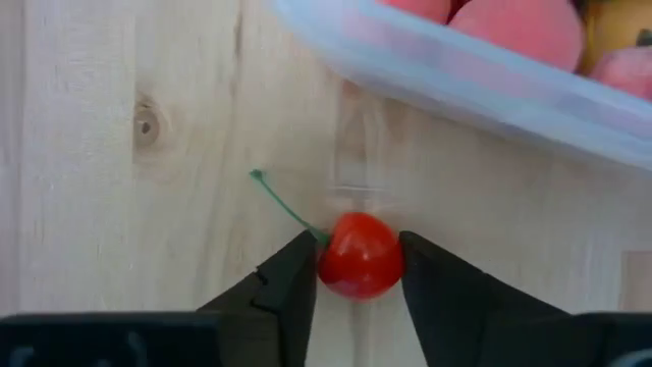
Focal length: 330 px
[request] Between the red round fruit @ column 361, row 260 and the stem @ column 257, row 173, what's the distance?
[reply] 0.044 m
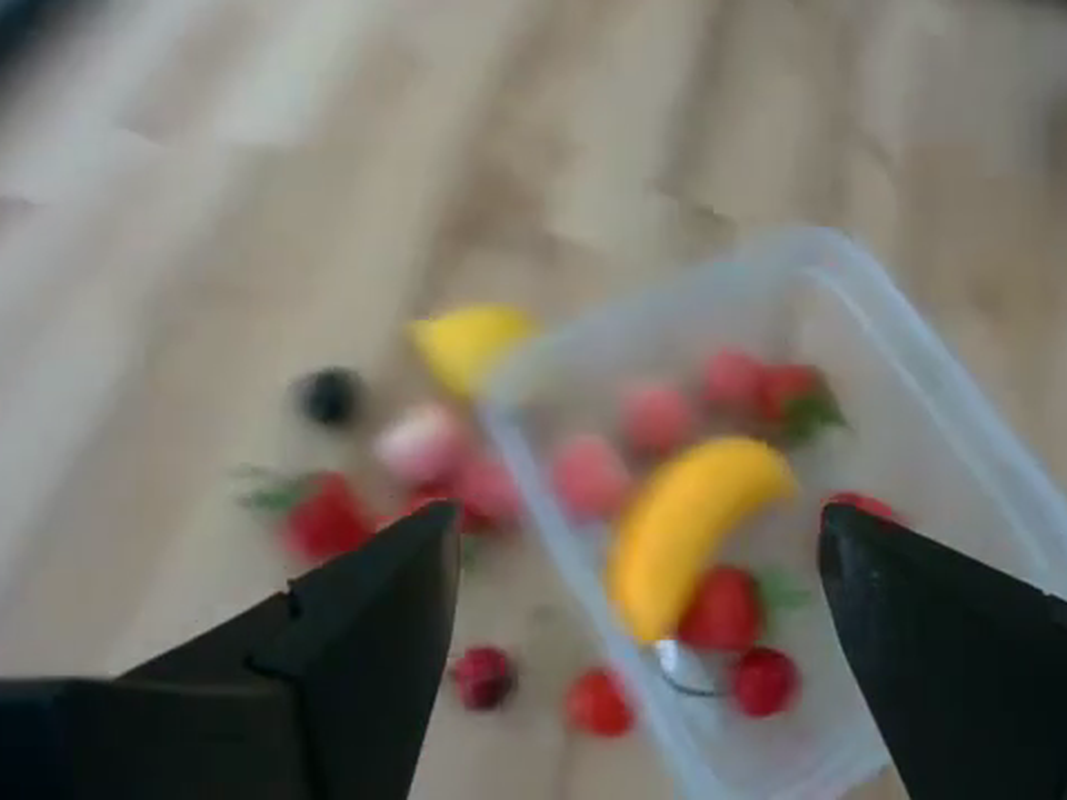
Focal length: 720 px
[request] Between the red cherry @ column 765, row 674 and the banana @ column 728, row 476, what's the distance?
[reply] 0.073 m
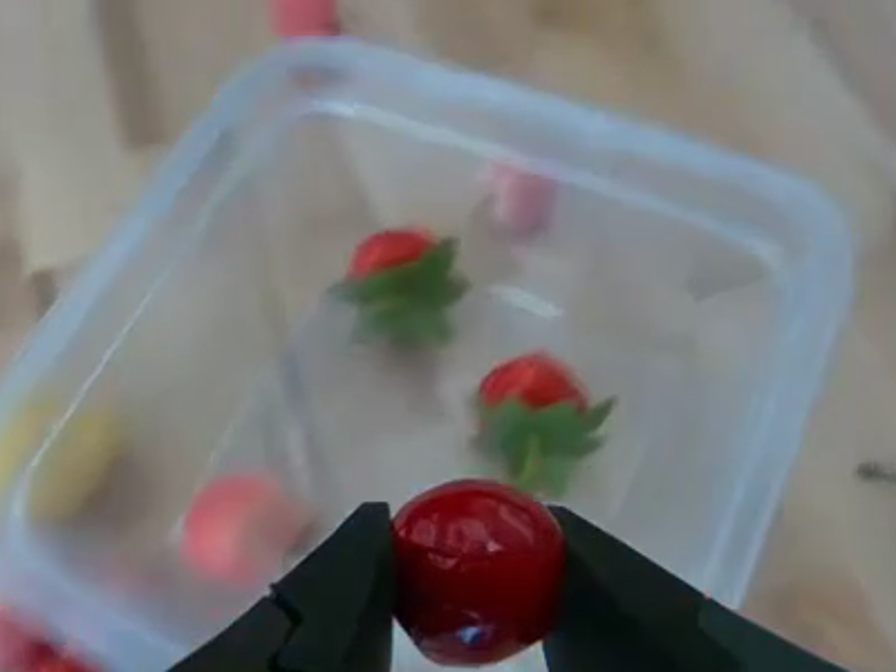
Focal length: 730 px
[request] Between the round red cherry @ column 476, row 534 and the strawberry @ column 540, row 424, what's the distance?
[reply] 0.118 m
